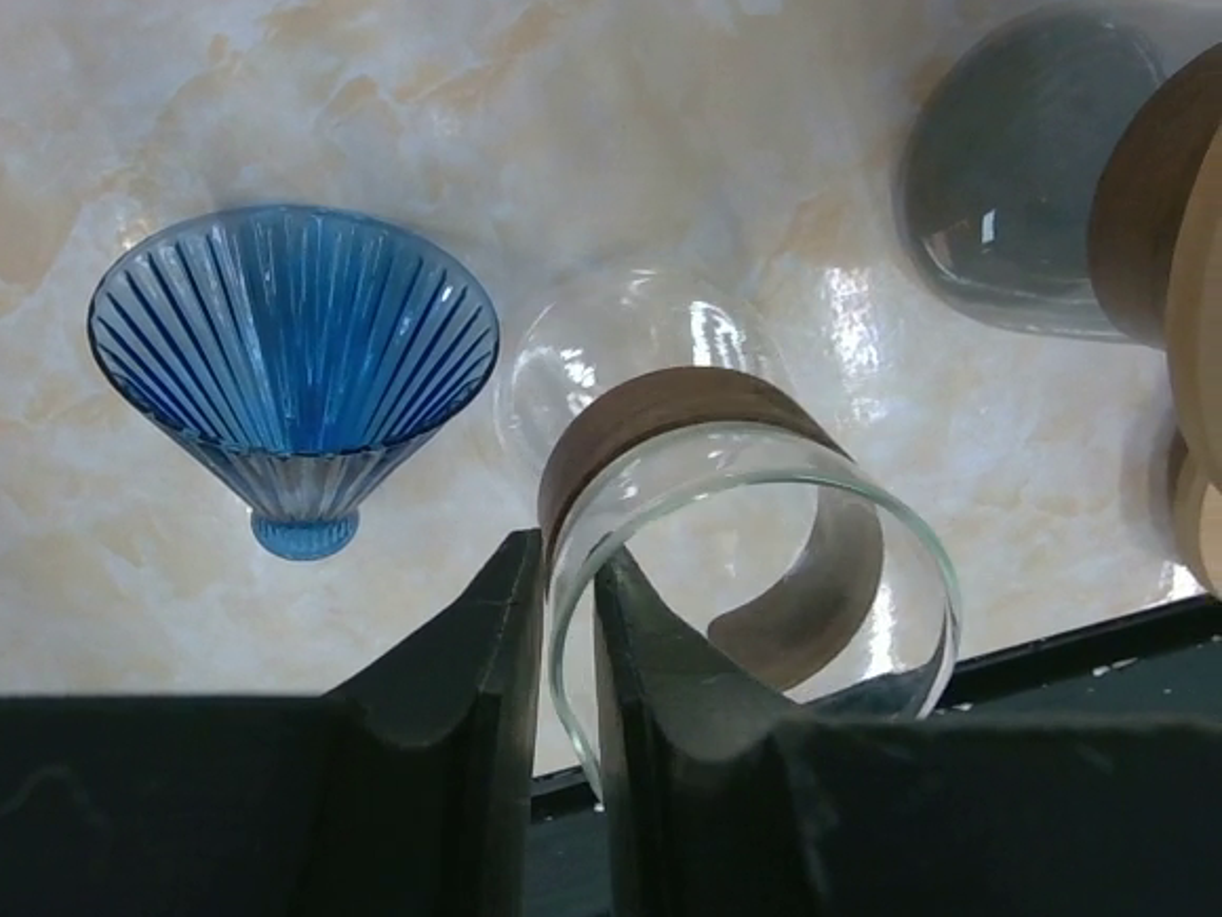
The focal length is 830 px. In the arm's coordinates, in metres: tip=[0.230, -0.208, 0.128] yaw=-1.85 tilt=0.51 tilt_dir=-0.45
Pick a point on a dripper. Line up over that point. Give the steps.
Dripper: at (296, 361)
Going straight down, the gripper lands at: (563, 560)
Offset right in the image ≈ -0.070 m
Offset up in the image ≈ 0.010 m
Image right, in the arm's axes = (cos(yaw), sin(yaw)) = (cos(-1.85), sin(-1.85)) = (-0.276, -0.961)
Image up, in the arm's axes = (-sin(yaw), cos(yaw)) = (0.961, -0.276)
Move = offset right × image right + offset up × image up = -0.070 × (-0.276, -0.961) + 0.010 × (0.961, -0.276) = (0.029, 0.065) m
Target = tip + move = (0.230, -0.208) + (0.029, 0.065) = (0.259, -0.143) m
Length of the move = √(0.029² + 0.065²) = 0.071 m
Lined up to begin with (within 0.02 m)? 0.071 ≥ 0.02, so no
